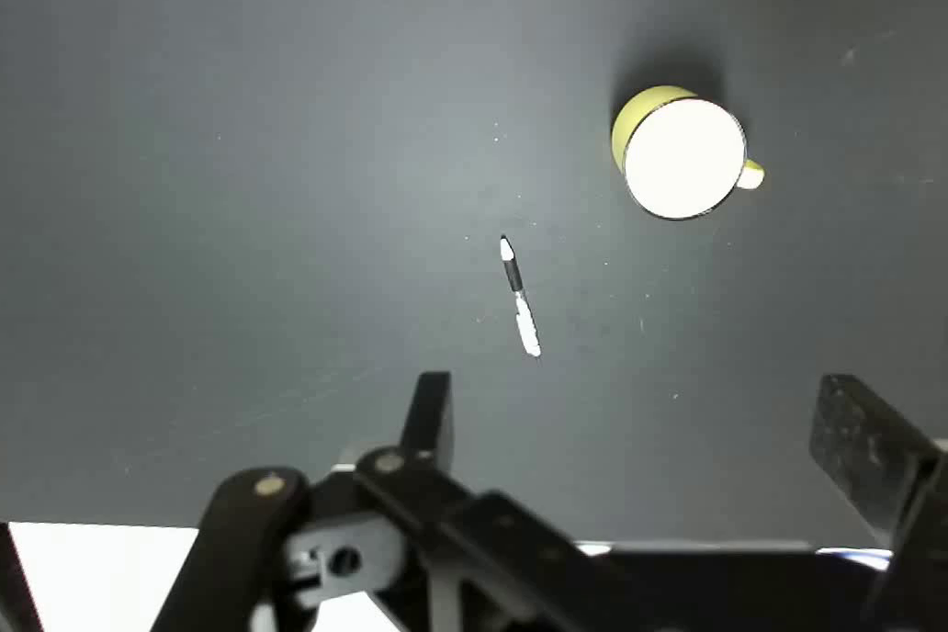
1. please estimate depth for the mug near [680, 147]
Around 51.5 centimeters.
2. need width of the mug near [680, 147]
That'd be about 9.3 centimeters.
